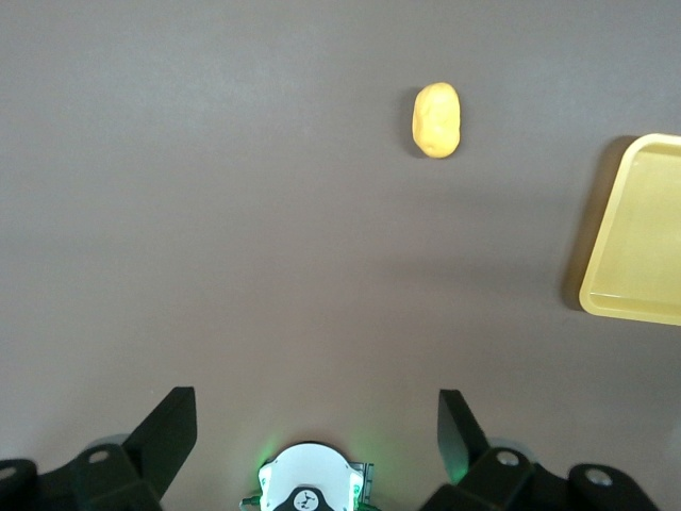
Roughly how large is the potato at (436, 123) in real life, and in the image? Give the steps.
Physical size ≈ 9.1 cm
Edge pixels: (436, 83), (436, 158)
Size in pixels = 158 − 83 = 75 px
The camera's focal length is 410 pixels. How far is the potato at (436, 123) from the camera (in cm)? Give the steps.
Distance from the camera = focal length × physical size ÷ size in pixels = 410 × 9.1 ÷ 75 = 49.7 cm
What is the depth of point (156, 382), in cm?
70.0
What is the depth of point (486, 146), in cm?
56.8
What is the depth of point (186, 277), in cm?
64.3
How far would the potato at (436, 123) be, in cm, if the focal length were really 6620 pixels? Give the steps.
Distance from the camera = focal length × physical size ÷ size in pixels = 6620 × 9.1 ÷ 75 = 803.2 cm
